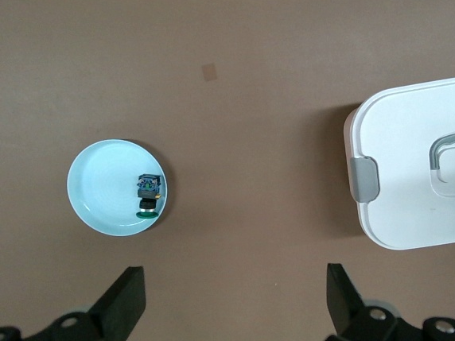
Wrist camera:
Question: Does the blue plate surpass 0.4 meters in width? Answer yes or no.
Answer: no

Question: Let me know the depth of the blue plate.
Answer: 0.576 meters.

